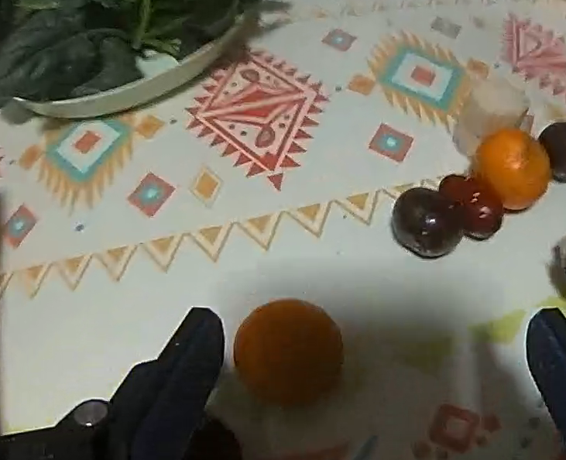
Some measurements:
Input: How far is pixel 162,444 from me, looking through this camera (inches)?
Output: I'd estimate 3.3 inches.
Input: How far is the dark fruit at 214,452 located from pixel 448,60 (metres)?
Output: ~0.234 metres
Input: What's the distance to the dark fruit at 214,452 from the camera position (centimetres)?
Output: About 13.1 centimetres from the camera.
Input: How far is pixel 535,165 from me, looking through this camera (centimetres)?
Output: I'd say 16.7 centimetres.
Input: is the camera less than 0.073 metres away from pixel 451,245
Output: Nope.
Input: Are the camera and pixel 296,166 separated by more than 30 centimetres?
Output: Nope.
